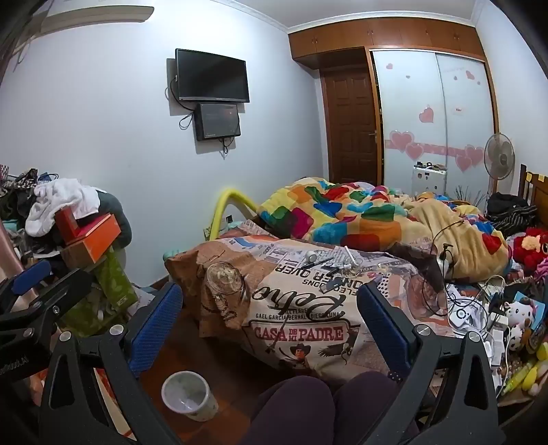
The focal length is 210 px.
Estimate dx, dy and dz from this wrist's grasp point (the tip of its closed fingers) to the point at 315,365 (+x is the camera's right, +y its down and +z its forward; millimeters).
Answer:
(123, 316, 316)

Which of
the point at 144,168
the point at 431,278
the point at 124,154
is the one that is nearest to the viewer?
the point at 431,278

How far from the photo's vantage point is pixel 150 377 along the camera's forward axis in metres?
0.710

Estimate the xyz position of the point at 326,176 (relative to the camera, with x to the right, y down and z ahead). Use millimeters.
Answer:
(949, -798, 3219)

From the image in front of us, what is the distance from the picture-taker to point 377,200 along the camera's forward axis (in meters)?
1.026

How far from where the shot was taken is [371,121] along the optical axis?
2.447 meters

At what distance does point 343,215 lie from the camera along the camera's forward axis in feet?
3.348

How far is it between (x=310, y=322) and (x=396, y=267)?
0.351m

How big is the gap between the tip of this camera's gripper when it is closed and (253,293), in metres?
0.522

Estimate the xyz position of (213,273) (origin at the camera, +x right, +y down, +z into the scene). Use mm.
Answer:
(-175, 155, 672)

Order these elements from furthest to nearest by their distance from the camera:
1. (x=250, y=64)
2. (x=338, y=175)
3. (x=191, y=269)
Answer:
(x=338, y=175) → (x=250, y=64) → (x=191, y=269)

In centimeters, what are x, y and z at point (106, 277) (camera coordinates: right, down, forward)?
(-65.5, 20.9, 66.2)

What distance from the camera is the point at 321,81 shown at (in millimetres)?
2617

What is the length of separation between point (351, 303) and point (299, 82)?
110.25 inches

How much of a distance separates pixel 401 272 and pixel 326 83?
3115 mm

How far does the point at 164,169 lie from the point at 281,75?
179.1cm

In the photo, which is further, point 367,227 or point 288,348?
point 367,227

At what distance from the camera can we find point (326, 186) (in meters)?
1.387

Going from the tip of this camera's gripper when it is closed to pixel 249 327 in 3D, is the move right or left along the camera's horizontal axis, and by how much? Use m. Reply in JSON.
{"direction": "left", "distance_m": 0.053}

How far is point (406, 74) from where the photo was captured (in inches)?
57.34

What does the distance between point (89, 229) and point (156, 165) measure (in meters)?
0.778

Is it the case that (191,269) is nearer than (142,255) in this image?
Yes

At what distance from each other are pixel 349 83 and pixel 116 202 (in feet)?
10.381

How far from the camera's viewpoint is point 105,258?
2.160 feet

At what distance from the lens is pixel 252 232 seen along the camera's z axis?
1.102 metres

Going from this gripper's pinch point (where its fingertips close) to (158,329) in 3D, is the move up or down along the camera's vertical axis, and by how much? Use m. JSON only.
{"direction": "down", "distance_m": 0.029}
